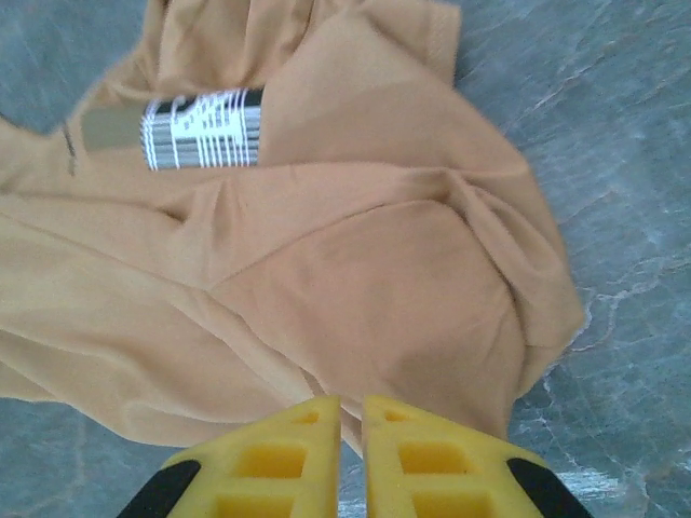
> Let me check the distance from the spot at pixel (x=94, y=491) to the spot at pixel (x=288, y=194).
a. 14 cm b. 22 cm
b
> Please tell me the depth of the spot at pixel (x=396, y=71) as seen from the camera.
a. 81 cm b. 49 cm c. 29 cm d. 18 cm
d
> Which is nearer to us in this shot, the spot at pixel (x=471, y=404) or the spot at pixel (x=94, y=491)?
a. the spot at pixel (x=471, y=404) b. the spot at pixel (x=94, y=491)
a
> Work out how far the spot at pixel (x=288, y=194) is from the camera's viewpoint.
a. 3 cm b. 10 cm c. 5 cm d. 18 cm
d
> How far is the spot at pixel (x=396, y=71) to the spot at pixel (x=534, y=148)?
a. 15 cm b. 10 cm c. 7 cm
c
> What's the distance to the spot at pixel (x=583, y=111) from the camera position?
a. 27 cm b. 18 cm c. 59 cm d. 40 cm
b
